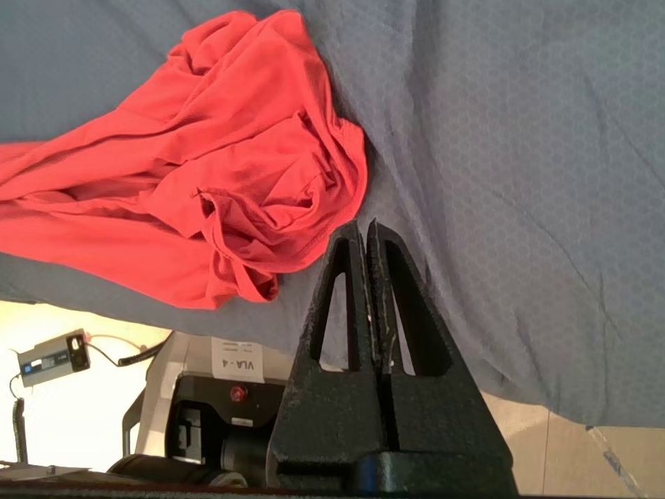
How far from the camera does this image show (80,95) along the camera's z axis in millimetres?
424

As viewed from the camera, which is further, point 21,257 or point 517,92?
point 21,257

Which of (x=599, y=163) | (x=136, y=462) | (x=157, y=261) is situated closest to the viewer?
(x=599, y=163)

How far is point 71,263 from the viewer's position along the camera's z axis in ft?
1.425

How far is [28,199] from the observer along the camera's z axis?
1.444 ft

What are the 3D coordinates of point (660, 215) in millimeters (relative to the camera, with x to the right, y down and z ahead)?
(198, -20, 269)

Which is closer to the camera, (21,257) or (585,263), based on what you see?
(585,263)

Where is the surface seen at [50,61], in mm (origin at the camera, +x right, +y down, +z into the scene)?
(-284, -189, 439)

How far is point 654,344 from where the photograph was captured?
0.899 ft

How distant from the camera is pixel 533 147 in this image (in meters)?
0.295

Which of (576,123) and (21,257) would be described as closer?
(576,123)

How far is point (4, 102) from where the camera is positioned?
0.462 m

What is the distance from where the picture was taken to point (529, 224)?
29.6 cm

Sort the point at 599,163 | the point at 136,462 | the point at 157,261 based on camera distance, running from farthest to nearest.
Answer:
the point at 136,462 > the point at 157,261 > the point at 599,163

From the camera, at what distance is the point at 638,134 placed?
0.272 m

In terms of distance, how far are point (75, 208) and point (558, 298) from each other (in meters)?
0.416

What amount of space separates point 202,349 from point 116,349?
47.5cm

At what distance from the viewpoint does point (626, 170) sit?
27.5 cm

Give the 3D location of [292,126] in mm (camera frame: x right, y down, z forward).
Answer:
(-30, -92, 332)

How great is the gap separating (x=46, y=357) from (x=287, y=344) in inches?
41.79

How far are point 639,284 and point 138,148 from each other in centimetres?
38.7

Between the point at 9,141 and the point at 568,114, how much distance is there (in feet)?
1.707

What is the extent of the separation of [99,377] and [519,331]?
1.127 meters
